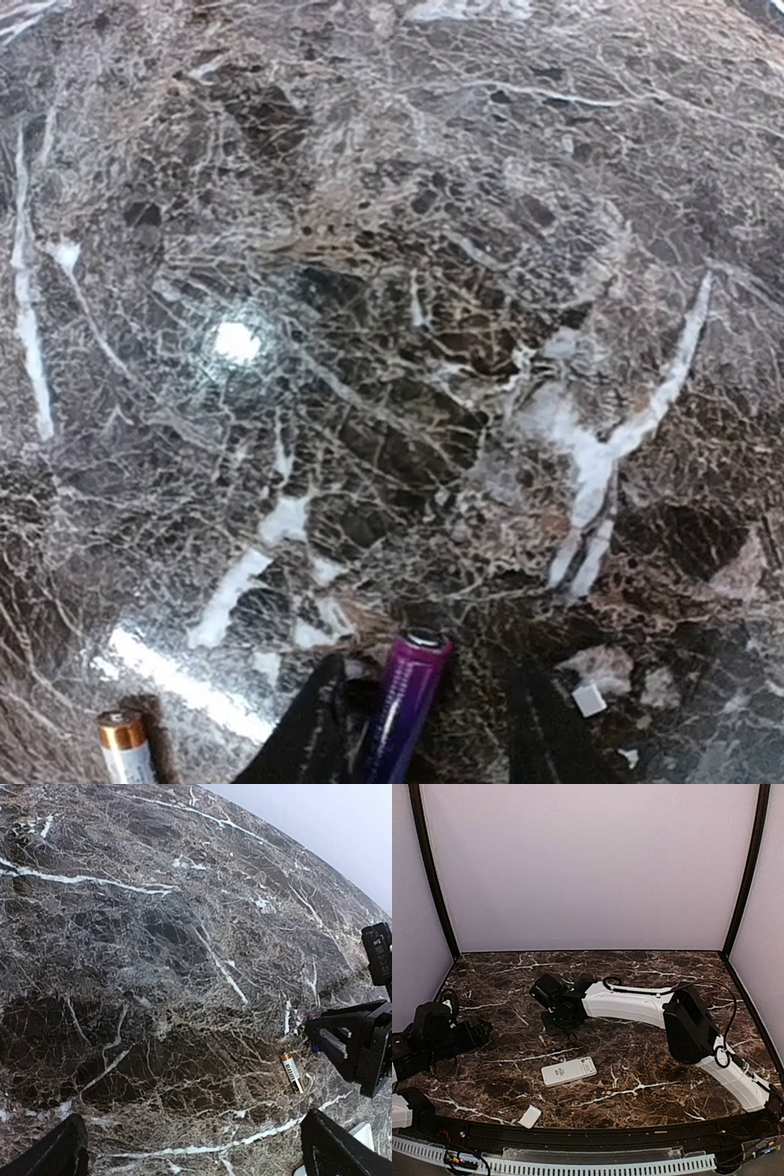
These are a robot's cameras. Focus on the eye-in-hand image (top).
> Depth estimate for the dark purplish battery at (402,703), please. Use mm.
89 mm
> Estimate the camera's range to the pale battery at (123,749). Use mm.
89 mm
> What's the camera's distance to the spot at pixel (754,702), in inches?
3.5 in
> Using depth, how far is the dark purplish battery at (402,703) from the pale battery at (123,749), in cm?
5.9 cm
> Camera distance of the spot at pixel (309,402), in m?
0.104 m
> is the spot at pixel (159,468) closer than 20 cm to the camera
yes
